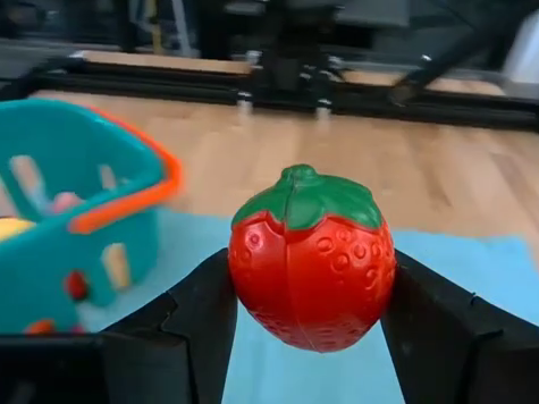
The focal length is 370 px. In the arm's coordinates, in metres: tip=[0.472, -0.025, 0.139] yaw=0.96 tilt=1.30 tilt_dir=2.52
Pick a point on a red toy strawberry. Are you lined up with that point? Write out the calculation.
Red toy strawberry: at (309, 266)
Going straight down, the gripper lands at: (309, 268)
Gap right in the image ≈ -0.004 m
Gap up in the image ≈ -0.022 m
Image right, in the arm's axes = (cos(yaw), sin(yaw)) = (cos(0.96), sin(0.96)) = (0.574, 0.819)
Image up, in the arm's axes = (-sin(yaw), cos(yaw)) = (-0.819, 0.574)
Move = gap right × image right + gap up × image up = -0.004 × (0.574, 0.819) + (-0.022) × (-0.819, 0.574) = (0.016, -0.016) m
Target = tip + move = (0.472, -0.025) + (0.016, -0.016) = (0.488, -0.041) m
Length of the move = √(0.016² + (-0.016)²) = 0.023 m
Lined up (within 0.02 m)? 0.023 ≥ 0.02, so no
